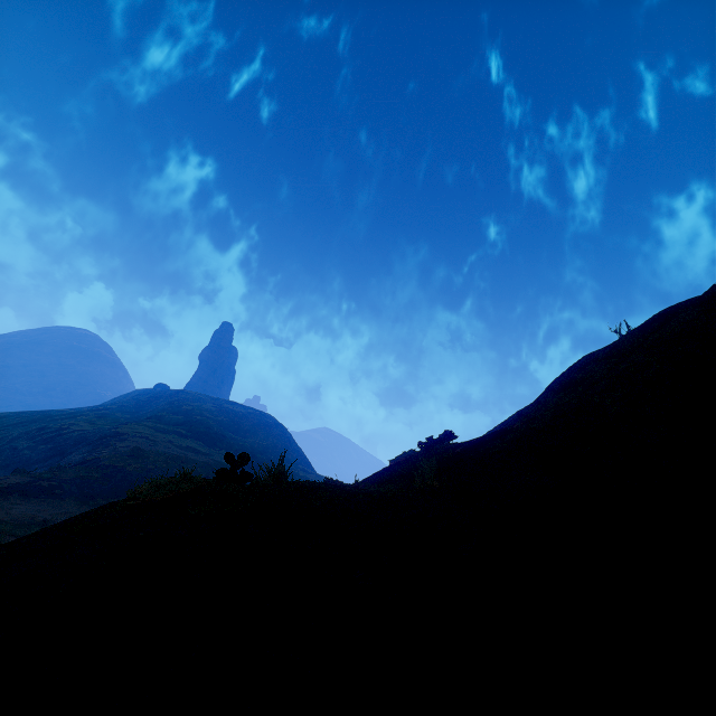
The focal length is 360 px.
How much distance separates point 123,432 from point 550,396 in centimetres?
4943

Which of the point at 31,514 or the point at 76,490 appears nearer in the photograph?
the point at 31,514

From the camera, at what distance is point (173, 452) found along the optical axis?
42156mm

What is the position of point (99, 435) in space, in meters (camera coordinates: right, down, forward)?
(-30.59, 9.18, 42.28)

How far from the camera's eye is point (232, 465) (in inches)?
171

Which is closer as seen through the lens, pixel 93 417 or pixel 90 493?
pixel 90 493

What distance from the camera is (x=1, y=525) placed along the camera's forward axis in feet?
51.8

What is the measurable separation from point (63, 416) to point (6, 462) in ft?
67.4

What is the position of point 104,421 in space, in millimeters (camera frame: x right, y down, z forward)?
(-41119, 10257, 58094)

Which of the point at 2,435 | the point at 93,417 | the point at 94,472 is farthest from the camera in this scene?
the point at 93,417

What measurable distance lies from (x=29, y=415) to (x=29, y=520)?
2273 inches

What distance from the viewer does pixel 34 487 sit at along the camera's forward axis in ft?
79.4

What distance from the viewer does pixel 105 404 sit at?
76875mm

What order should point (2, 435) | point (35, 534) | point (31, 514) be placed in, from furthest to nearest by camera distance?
point (2, 435) > point (31, 514) > point (35, 534)

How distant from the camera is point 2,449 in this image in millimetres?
43594

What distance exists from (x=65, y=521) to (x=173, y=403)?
75.1m

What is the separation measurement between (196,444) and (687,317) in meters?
57.6

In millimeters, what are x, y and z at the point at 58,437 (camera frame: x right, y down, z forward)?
(-37278, 9964, 44594)

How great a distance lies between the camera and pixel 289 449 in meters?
73.7

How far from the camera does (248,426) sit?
71812 mm

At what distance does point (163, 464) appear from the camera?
34.0 meters

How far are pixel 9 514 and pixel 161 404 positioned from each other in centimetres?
5541

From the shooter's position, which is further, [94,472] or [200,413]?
[200,413]
